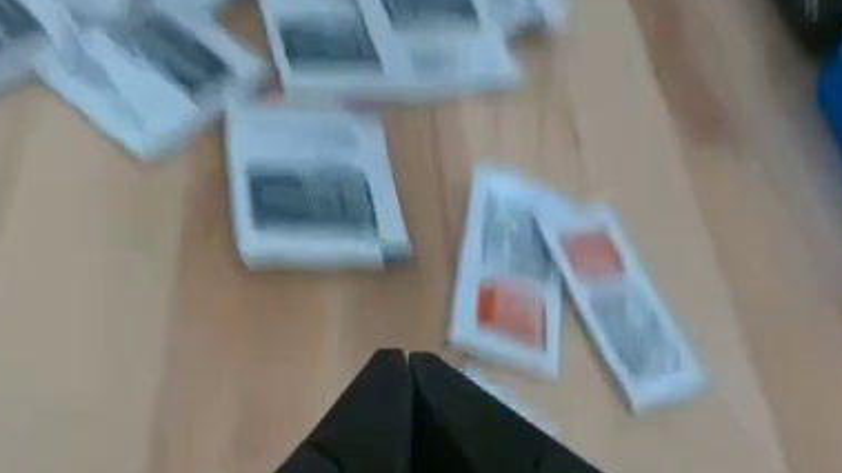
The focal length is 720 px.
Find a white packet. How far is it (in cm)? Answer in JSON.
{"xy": [640, 343], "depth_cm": 21.2}
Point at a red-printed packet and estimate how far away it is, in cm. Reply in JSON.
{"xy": [503, 331], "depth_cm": 20.1}
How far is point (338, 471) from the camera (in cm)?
6.8
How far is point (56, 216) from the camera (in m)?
0.182
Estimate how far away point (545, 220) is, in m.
0.227
